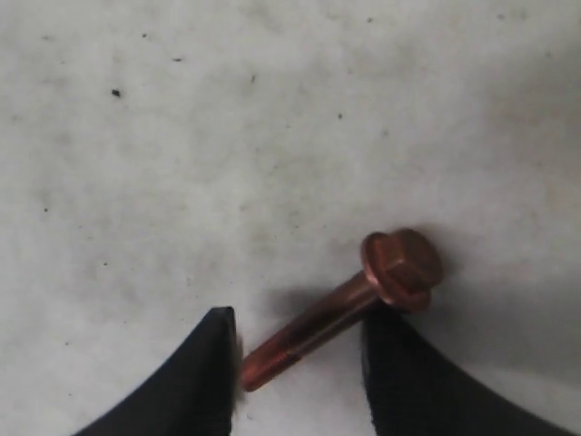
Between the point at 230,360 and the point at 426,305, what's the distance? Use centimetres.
5 centimetres
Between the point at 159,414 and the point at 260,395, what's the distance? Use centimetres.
7 centimetres
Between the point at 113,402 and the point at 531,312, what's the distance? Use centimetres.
15 centimetres
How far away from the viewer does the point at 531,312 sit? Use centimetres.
10 centimetres
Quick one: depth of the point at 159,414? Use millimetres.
72 millimetres
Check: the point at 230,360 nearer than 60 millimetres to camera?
no
